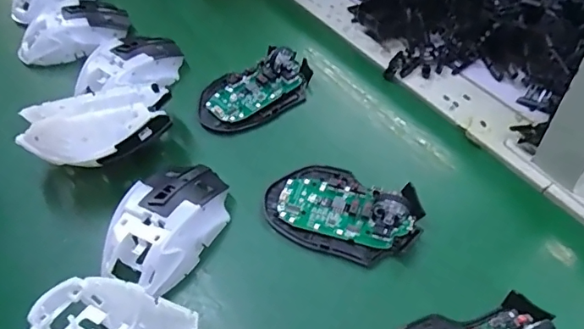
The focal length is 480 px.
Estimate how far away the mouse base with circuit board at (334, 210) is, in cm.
35.2
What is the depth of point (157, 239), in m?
0.325
